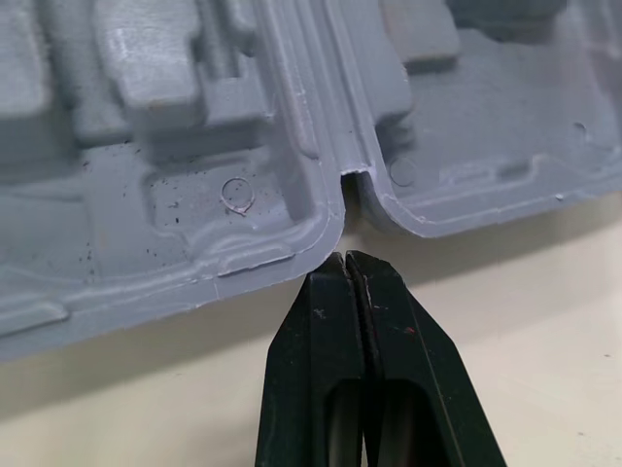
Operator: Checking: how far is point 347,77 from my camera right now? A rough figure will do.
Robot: 9 centimeters.
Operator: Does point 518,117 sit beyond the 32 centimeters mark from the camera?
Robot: No.
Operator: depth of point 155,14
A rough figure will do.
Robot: 8 centimeters.
